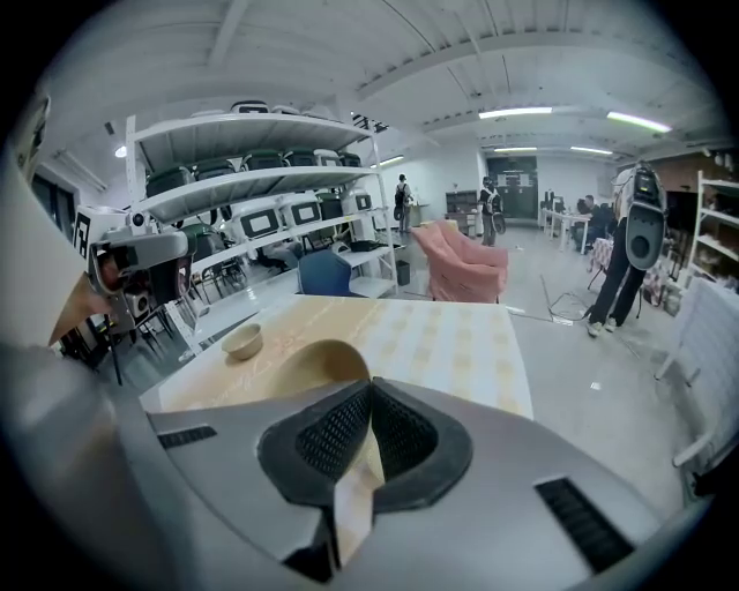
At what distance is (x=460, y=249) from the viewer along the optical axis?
1502 millimetres

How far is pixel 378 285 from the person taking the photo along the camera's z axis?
7.027 ft

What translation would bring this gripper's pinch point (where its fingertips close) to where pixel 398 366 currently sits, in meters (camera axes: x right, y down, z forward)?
(0.055, 0.077, 0.191)

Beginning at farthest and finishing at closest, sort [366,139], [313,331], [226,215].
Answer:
1. [366,139]
2. [226,215]
3. [313,331]

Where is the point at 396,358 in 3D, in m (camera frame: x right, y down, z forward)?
(0.046, 0.122, 0.316)

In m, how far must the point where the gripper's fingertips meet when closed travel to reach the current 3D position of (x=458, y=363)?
0.240

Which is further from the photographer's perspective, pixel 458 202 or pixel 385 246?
pixel 458 202

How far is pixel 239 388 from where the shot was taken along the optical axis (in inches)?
11.45

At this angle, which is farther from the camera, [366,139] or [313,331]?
[366,139]

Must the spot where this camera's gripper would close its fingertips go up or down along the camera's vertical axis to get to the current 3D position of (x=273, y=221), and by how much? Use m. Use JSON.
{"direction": "up", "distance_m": 0.540}

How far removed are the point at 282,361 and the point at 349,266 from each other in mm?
1106

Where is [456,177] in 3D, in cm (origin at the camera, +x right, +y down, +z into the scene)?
(230.5, -319.3, 396.7)

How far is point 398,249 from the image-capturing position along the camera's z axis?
2518mm

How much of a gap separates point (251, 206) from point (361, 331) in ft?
3.590

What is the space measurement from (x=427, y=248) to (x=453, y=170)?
4477mm

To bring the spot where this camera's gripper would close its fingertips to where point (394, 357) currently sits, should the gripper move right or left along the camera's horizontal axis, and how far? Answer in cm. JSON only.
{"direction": "right", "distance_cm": 4.9}

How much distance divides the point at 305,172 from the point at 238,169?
0.538 metres

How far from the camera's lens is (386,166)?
4.821 metres

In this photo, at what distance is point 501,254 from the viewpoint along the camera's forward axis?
1.306m

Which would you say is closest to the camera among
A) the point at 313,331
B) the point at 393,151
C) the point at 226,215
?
the point at 313,331

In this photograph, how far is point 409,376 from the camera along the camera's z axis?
0.272m

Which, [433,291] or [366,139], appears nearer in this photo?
[433,291]

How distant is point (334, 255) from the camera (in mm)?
1377

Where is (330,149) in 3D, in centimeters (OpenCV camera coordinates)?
(-47.7, -166.6, 164.2)

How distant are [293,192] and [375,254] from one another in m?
1.105

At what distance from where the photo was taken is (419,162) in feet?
14.005

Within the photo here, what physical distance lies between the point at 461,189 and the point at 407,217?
173.1 centimetres
